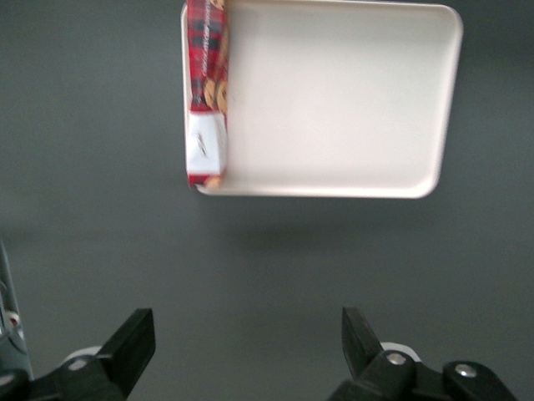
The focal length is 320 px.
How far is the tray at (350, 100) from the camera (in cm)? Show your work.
Real span ≈ 31.7 cm
Opposite edges: (228, 96), (450, 100)
Apparent span = √((450 − 228)² + (100 − 96)²) = 222 px
Distance from the camera = focal length × real span / apparent span = 320 × 31.7 / 222 = 45.7 cm
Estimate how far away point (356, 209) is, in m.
0.503
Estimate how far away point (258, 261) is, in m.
0.523
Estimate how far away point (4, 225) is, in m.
0.502
